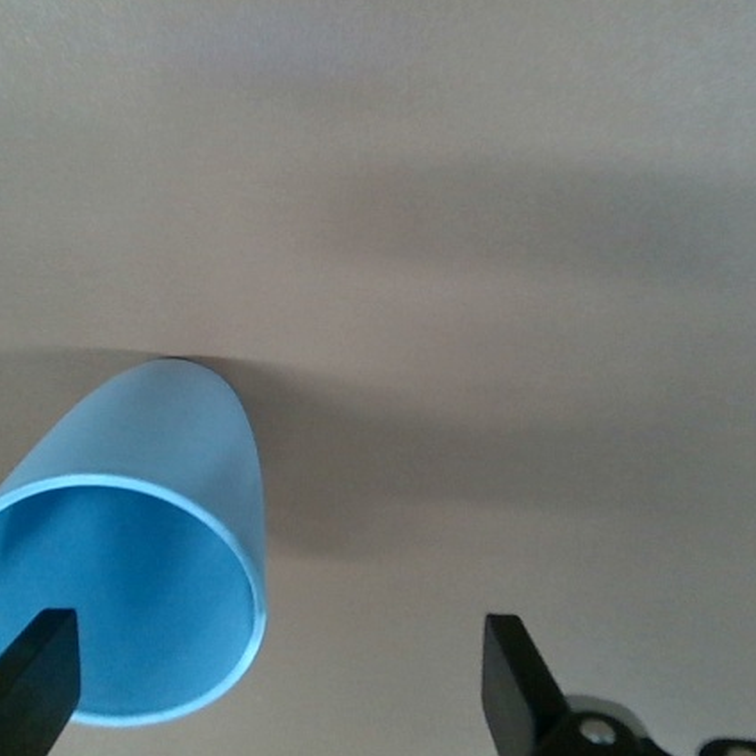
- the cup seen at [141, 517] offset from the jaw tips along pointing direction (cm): 8.7
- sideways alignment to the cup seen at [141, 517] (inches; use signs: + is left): 2.3
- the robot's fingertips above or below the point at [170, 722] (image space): above
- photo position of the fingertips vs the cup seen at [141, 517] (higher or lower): lower
